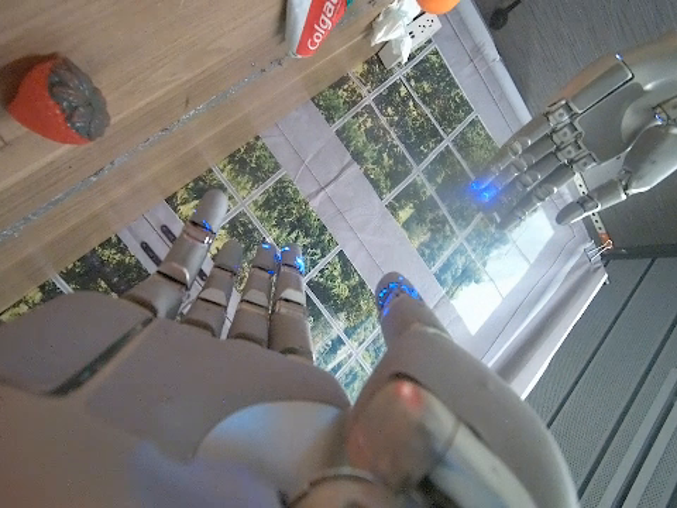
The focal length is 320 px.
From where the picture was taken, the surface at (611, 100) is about 35 cm away.
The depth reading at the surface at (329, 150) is 72 cm.
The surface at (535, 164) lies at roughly 40 cm from the camera.
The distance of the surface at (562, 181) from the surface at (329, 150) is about 44 cm.
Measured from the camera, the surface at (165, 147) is 37 cm away.
